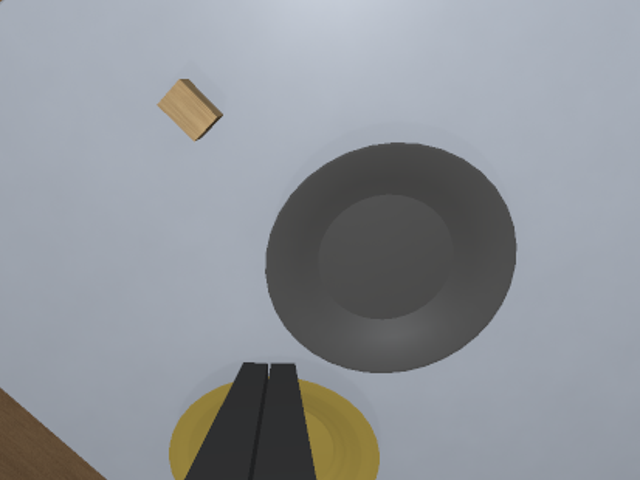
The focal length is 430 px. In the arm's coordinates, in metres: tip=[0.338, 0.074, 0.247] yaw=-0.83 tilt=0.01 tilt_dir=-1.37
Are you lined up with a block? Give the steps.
Block: at (189, 109)
Where the gripper would land: (293, 183)
Offset right in the image ≈ -0.069 m
Offset up in the image ≈ 0.056 m
Image right, in the arm's axes = (cos(yaw), sin(yaw)) = (cos(-0.83), sin(-0.83)) = (0.675, -0.738)
Image up, in the arm's axes = (-sin(yaw), cos(yaw)) = (0.738, 0.675)
Move = offset right · image right + offset up · image up = -0.069 · (0.675, -0.738) + 0.056 · (0.738, 0.675) = (-0.005, 0.089) m
New position = tip + move = (0.338, 0.074) + (-0.005, 0.089) = (0.333, 0.163) m
Distance to move = √((-0.005)² + 0.089²) = 0.089 m
Lined up (within 0.02 m)? 0.089 ≥ 0.02, so no
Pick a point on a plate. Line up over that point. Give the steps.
Plate: at (391, 257)
Where the gripper would land: (293, 183)
Offset right in the image ≈ 0.080 m
Offset up in the image ≈ -0.061 m
Image right, in the arm's axes = (cos(yaw), sin(yaw)) = (cos(-0.83), sin(-0.83)) = (0.675, -0.738)
Image up, in the arm's axes = (-sin(yaw), cos(yaw)) = (0.738, 0.675)
Move = offset right · image right + offset up · image up = 0.080 · (0.675, -0.738) + (-0.061) · (0.738, 0.675) = (0.009, -0.100) m
New position = tip + move = (0.338, 0.074) + (0.009, -0.100) = (0.347, -0.026) m
Distance to move = √(0.009² + (-0.100)²) = 0.100 m
Lined up before moving (within 0.02 m)? 0.100 ≥ 0.02, so no
